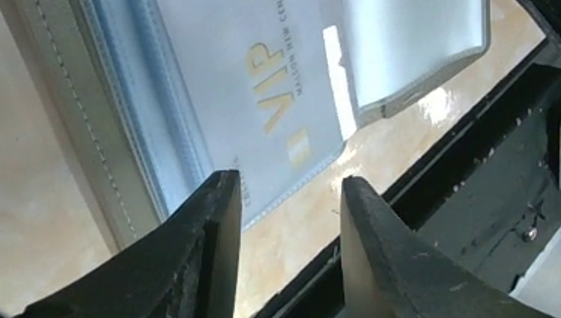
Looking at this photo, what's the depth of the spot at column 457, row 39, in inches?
About 9.4 in.
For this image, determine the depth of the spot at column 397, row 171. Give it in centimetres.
It's 26.1 cm away.
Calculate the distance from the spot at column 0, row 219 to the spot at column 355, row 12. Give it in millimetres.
Just about 113 mm.
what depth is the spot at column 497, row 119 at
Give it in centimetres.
31.7 cm.
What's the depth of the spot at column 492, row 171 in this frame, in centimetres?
Close to 32.2 cm.
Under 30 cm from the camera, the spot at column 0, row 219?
yep
